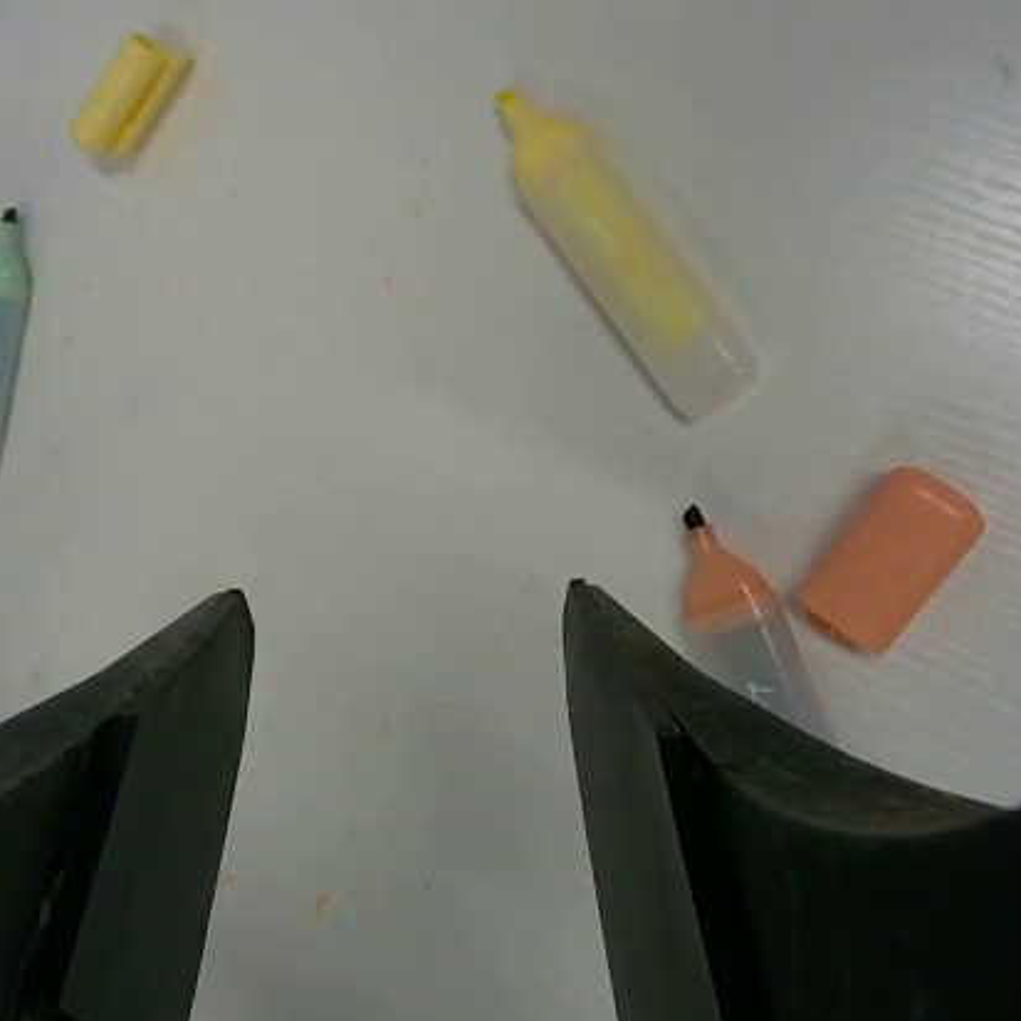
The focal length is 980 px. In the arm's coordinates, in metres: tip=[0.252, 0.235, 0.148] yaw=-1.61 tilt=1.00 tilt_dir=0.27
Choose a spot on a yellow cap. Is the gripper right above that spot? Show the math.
Yellow cap: at (147, 72)
Where the gripper would land: (620, 576)
Offset right in the image ≈ -0.140 m
Offset up in the image ≈ 0.158 m
Image right, in the arm's axes = (cos(yaw), sin(yaw)) = (cos(-1.61), sin(-1.61)) = (-0.039, -0.999)
Image up, in the arm's axes = (-sin(yaw), cos(yaw)) = (0.999, -0.039)
Move = offset right · image right + offset up · image up = -0.140 · (-0.039, -0.999) + 0.158 · (0.999, -0.039) = (0.163, 0.134) m
Goal = tip + move = (0.252, 0.235) + (0.163, 0.134) = (0.415, 0.369) m
Length of the move = √(0.163² + 0.134²) = 0.211 m
Lined up (within 0.02 m)? 0.211 ≥ 0.02, so no
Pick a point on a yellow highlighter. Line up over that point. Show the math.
Yellow highlighter: at (646, 288)
Where the gripper would land: (620, 576)
Offset right in the image ≈ 0.013 m
Offset up in the image ≈ 0.073 m
Image right, in the arm's axes = (cos(yaw), sin(yaw)) = (cos(-1.61), sin(-1.61)) = (-0.039, -0.999)
Image up, in the arm's axes = (-sin(yaw), cos(yaw)) = (0.999, -0.039)
Move = offset right · image right + offset up · image up = 0.013 · (-0.039, -0.999) + 0.073 · (0.999, -0.039) = (0.072, -0.016) m
Goal = tip + move = (0.252, 0.235) + (0.072, -0.016) = (0.324, 0.219) m
Length of the move = √(0.072² + (-0.016)²) = 0.074 m
Lined up before the move (within 0.02 m)? 0.074 ≥ 0.02, so no
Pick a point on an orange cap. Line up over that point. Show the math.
Orange cap: at (915, 525)
Where the gripper would land: (620, 576)
Offset right in the image ≈ 0.073 m
Offset up in the image ≈ 0.013 m
Image right, in the arm's axes = (cos(yaw), sin(yaw)) = (cos(-1.61), sin(-1.61)) = (-0.039, -0.999)
Image up, in the arm's axes = (-sin(yaw), cos(yaw)) = (0.999, -0.039)
Move = offset right · image right + offset up · image up = 0.073 · (-0.039, -0.999) + 0.013 · (0.999, -0.039) = (0.010, -0.073) m
Goal = tip + move = (0.252, 0.235) + (0.010, -0.073) = (0.262, 0.162) m
Length of the move = √(0.010² + (-0.073)²) = 0.074 m
Lined up before the move (within 0.02 m)? 0.074 ≥ 0.02, so no
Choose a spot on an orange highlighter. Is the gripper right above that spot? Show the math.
Orange highlighter: at (735, 609)
Where the gripper would land: (620, 576)
Offset right in the image ≈ 0.031 m
Offset up in the image ≈ -0.008 m
Image right, in the arm's axes = (cos(yaw), sin(yaw)) = (cos(-1.61), sin(-1.61)) = (-0.039, -0.999)
Image up, in the arm's axes = (-sin(yaw), cos(yaw)) = (0.999, -0.039)
Move = offset right · image right + offset up · image up = 0.031 · (-0.039, -0.999) + (-0.008) · (0.999, -0.039) = (-0.009, -0.031) m
Goal = tip + move = (0.252, 0.235) + (-0.009, -0.031) = (0.243, 0.204) m
Length of the move = √((-0.009)² + (-0.031)²) = 0.032 m
Lined up (within 0.02 m)? 0.032 ≥ 0.02, so no
